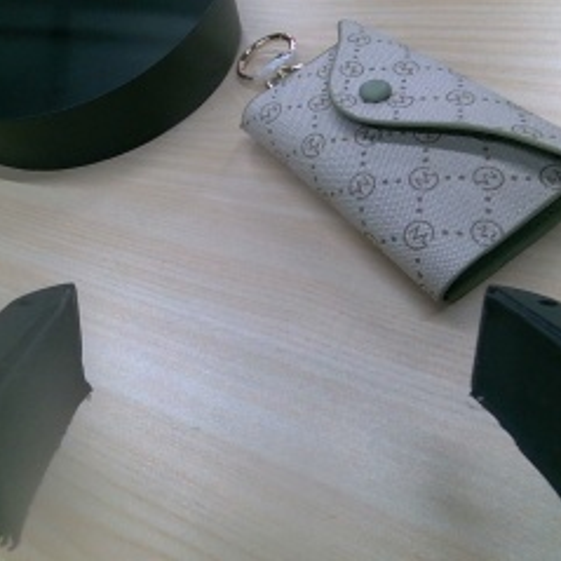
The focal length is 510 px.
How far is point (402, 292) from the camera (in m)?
0.157
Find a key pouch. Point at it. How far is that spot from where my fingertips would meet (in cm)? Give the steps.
Where the fingertips would meet: at (271, 308), depth ≈ 11.2 cm
Key pouch: at (426, 163), depth ≈ 15.4 cm
Forward = object depth - fingertip depth = 15.4 - 11.2 = 4.2 cm
Right of the fingertips ≈ 5.0 cm
Down from the fingertips ≈ -4.1 cm
Distance = sqrt(forward^2 + right^2 + down^2) = sqrt(4.2^2 + 5.0^2 + (-4.1)^2) = 7.7 cm
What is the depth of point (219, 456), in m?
0.143
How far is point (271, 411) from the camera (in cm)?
14.7
